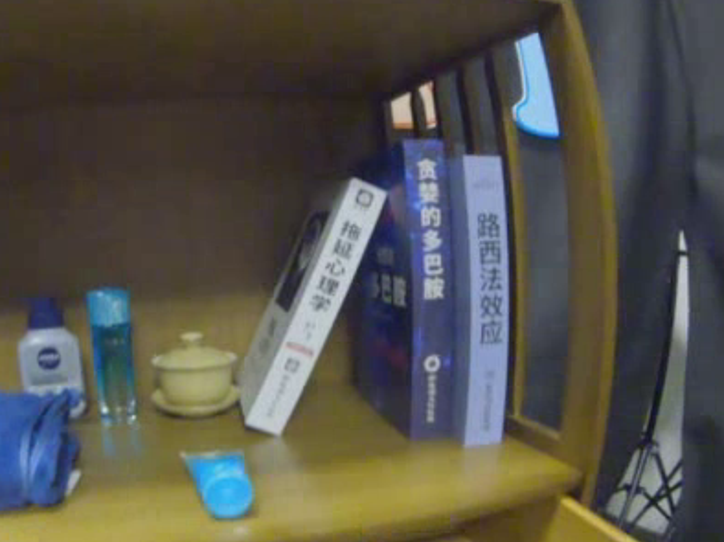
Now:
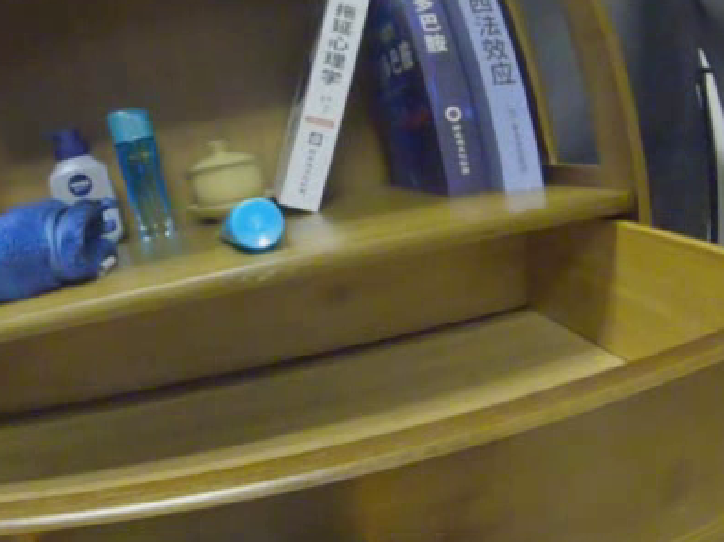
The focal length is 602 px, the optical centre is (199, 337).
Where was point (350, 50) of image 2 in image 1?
[345, 275]
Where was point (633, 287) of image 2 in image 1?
out of view
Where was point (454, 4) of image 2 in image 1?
[464, 247]
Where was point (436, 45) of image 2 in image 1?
[434, 290]
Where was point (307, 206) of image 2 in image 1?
[271, 429]
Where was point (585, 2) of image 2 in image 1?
[599, 285]
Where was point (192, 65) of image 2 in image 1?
[179, 233]
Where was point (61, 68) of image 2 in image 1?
[47, 215]
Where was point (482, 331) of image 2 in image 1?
out of view
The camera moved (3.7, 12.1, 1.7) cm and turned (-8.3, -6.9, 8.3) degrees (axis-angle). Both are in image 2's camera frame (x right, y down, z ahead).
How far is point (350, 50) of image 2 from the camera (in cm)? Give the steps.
In image 1: (345, 275)
Lens distortion: too large to triangulate
Depth ≈ 43.6 cm
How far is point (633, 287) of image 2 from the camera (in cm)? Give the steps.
In image 1: out of view, so can't triangulate
Depth ≈ 30.4 cm
